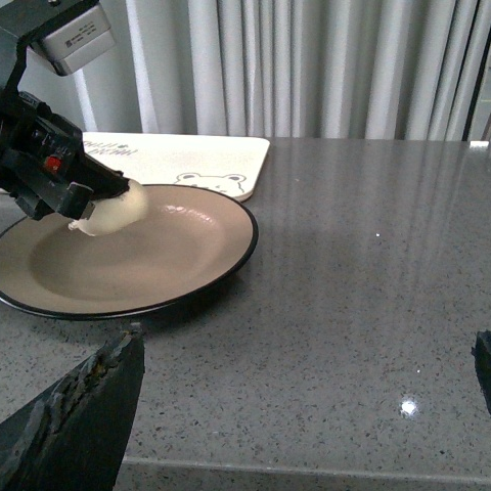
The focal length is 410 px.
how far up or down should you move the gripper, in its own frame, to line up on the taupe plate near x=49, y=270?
11.5 centimetres down.
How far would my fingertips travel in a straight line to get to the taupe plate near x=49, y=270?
Roughly 30.7 centimetres.
